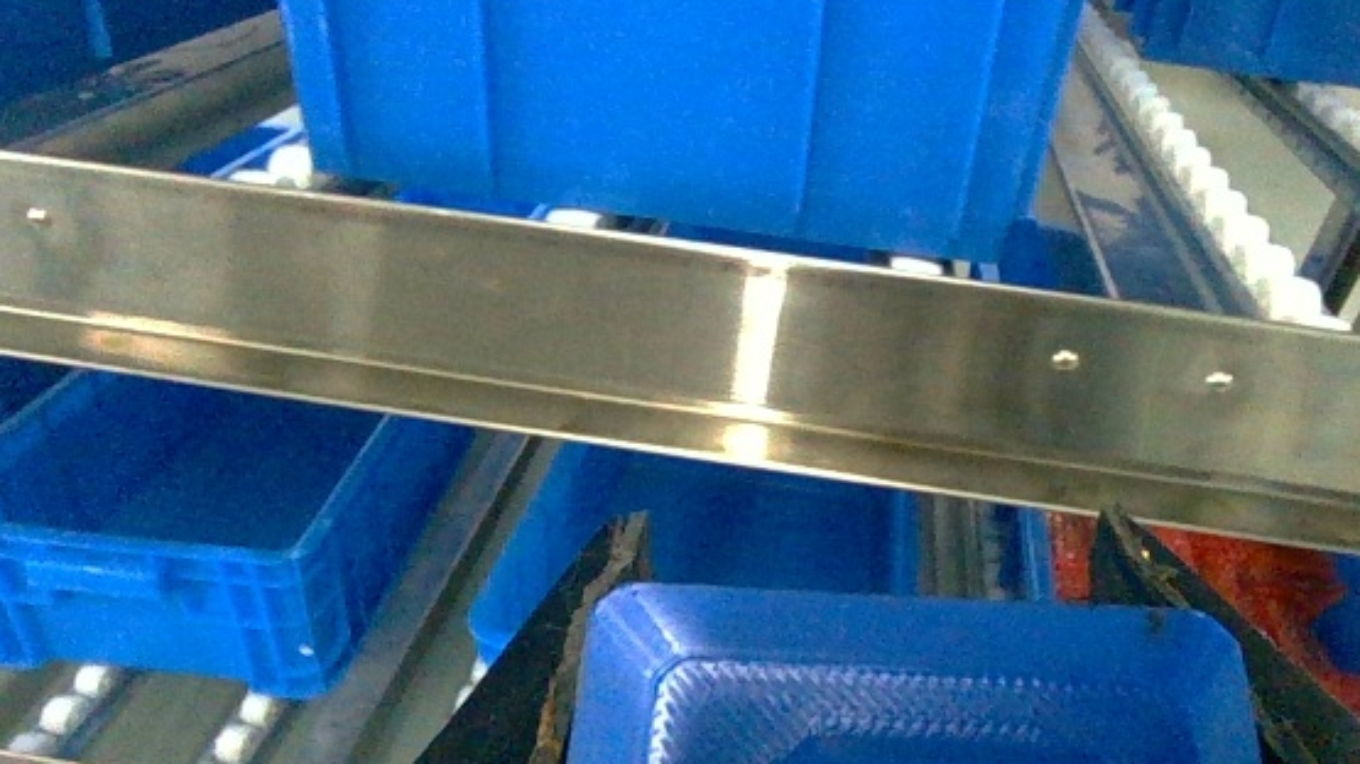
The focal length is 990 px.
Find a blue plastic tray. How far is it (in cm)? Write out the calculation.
Location: (780, 745)
Edges: (572, 744), (1255, 744)
Span in pixels = 1255 - 572 = 683 px
Physical span ≈ 4.2 cm
Distance from the camera = focal length · physical span / span in pixels = 990 · 4.2 / 683 = 6.1 cm
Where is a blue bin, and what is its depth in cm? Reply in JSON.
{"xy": [731, 3], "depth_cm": 36.5}
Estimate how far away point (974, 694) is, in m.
0.062
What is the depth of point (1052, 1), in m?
0.355
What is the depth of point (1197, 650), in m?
0.066
